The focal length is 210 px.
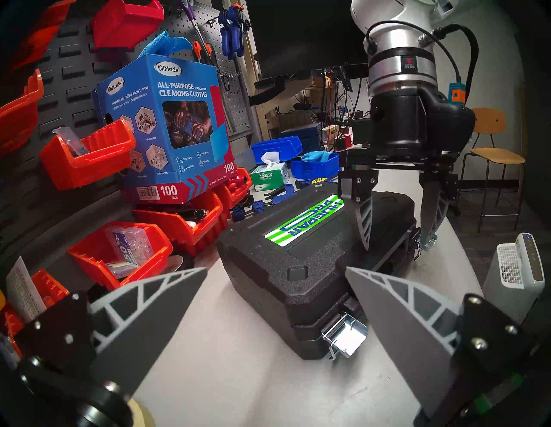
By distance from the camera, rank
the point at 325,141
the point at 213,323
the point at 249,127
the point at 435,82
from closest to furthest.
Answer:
the point at 435,82
the point at 213,323
the point at 249,127
the point at 325,141

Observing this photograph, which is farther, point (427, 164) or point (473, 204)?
point (473, 204)

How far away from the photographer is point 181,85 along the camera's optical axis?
32.1cm

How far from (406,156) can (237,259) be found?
0.755 ft

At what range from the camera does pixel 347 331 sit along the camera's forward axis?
0.198 m

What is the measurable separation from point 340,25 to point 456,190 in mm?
699

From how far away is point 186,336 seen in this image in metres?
0.296

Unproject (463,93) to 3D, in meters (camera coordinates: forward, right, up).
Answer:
(0.137, 0.156, 0.100)

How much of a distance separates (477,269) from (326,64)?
1571 mm

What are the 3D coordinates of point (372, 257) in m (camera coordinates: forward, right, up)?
(0.222, 0.106, -0.046)

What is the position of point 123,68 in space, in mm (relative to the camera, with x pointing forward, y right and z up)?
(274, -243, 233)

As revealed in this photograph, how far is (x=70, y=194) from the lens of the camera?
318 millimetres

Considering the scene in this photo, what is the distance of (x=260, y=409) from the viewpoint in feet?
0.628

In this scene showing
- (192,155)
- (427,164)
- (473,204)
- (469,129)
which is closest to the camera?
(469,129)

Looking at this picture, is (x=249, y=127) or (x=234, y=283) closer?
(x=234, y=283)

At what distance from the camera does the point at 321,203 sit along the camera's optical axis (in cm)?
34.3

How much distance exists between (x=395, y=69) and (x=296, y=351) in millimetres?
321

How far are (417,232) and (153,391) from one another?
1.410 feet

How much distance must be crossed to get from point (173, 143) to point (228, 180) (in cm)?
16.6

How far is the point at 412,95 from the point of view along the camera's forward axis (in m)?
0.175

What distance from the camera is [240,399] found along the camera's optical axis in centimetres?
20.4

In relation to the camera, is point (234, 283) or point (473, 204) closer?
point (234, 283)

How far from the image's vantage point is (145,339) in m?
0.064
